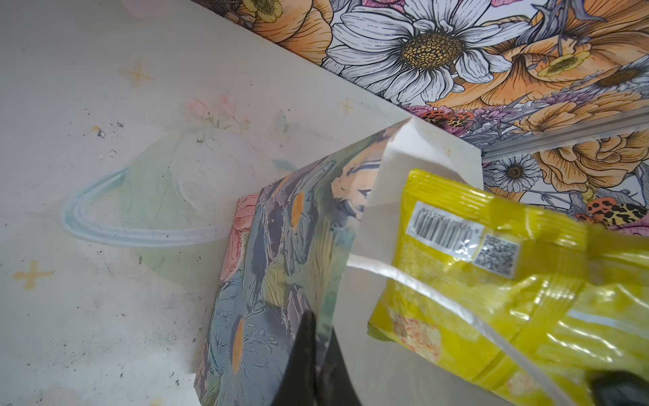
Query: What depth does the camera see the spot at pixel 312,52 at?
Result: Approx. 16.3 inches.
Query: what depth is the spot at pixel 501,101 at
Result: Approx. 21.1 inches.
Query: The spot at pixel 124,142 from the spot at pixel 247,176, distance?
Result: Approx. 5.5 inches.
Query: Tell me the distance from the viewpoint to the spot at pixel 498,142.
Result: Approx. 29.6 inches.
